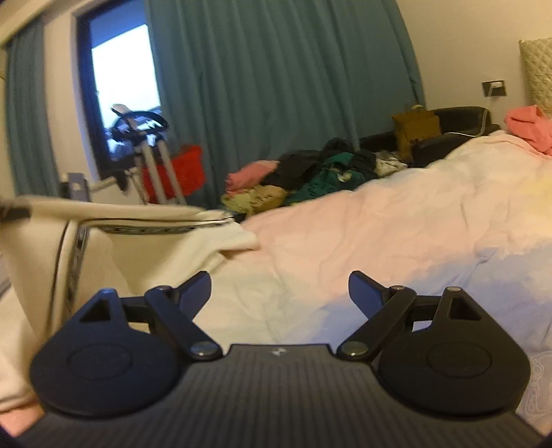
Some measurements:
From the camera, how far is the pink bed cover at (379, 224)?
1: 306 millimetres
2: 192 millimetres
1

Ranking the spot at (119, 78) and the spot at (202, 17) by distance from the camera, which comes out farther?
1: the spot at (202, 17)
2: the spot at (119, 78)
2

Let me know the depth of the spot at (220, 20).
1: 1159 millimetres
2: 1642 millimetres
1

distance from camera to the spot at (382, 19)?
1: 1155 millimetres
2: 1712 millimetres
3: 2539 millimetres
4: 779 millimetres
1

What is the depth value of the spot at (346, 13)?
1: 2075 millimetres
2: 1160 millimetres
2

What's the distance to the spot at (396, 101) from the camera position?
1: 1340 millimetres
2: 866 millimetres
1

Compute the depth of the spot at (376, 190) in camera coordinates.
1: 376 millimetres
2: 178 millimetres
3: 40 millimetres
4: 84 millimetres
1

